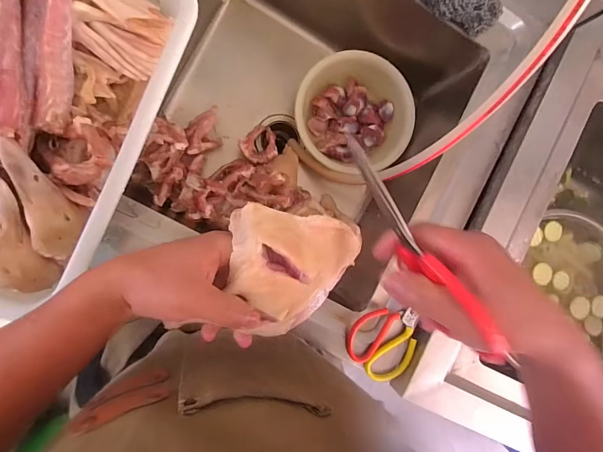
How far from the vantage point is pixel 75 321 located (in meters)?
0.26

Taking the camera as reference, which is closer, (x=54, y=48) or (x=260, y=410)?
(x=260, y=410)

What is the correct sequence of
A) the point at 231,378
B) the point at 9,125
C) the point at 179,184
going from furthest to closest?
the point at 179,184
the point at 9,125
the point at 231,378

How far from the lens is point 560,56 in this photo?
2.045 feet

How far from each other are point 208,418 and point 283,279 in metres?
0.11

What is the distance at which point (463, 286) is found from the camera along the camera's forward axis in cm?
25.3

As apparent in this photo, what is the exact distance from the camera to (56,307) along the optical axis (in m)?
0.26

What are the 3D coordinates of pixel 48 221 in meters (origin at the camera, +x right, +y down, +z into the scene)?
(-0.275, -0.005, 0.405)

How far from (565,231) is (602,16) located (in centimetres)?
49.7

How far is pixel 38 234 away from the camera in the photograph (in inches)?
15.84

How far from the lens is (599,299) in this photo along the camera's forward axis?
85.7 cm

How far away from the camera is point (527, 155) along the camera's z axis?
23.91 inches

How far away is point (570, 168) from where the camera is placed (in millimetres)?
911

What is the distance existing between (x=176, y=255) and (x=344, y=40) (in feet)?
2.86

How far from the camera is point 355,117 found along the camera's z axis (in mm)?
812

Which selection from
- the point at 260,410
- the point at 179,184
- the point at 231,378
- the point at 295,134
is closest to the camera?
the point at 260,410

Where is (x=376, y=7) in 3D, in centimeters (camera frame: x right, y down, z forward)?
(18.0, -52.5, 89.7)

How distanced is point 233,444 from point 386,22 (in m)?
0.96

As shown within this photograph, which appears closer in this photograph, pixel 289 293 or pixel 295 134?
pixel 289 293

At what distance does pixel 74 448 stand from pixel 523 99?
0.76m

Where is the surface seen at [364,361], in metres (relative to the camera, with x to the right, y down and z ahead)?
(0.099, 0.213, 0.589)

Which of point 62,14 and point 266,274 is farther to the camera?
point 62,14

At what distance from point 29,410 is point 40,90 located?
0.32 m
